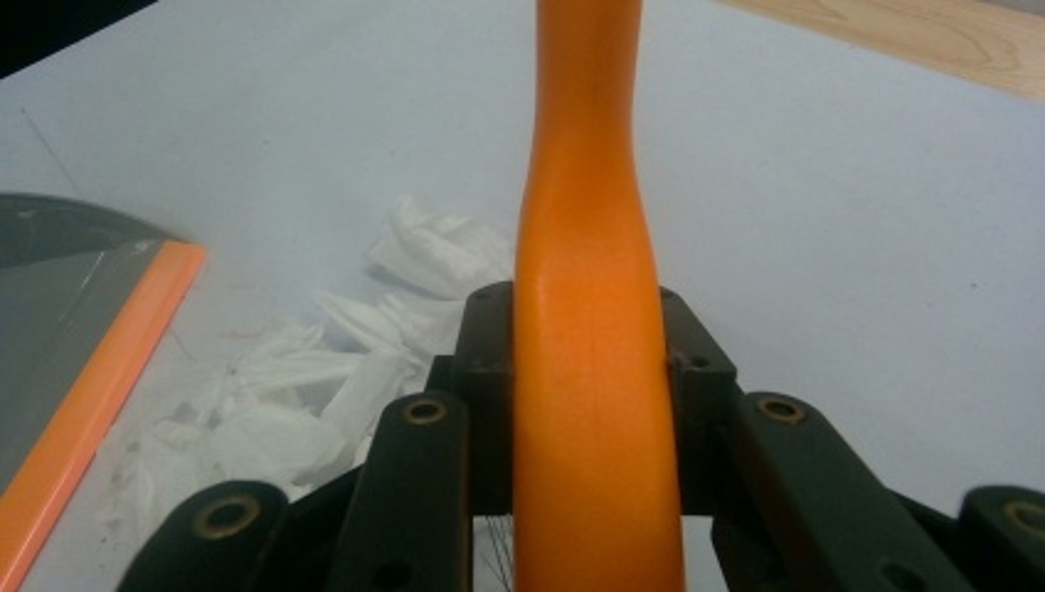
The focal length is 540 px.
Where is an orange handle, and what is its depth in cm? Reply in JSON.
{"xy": [597, 482], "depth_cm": 7.0}
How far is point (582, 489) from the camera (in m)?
0.070
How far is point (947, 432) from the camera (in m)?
0.150
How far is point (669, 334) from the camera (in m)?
0.085
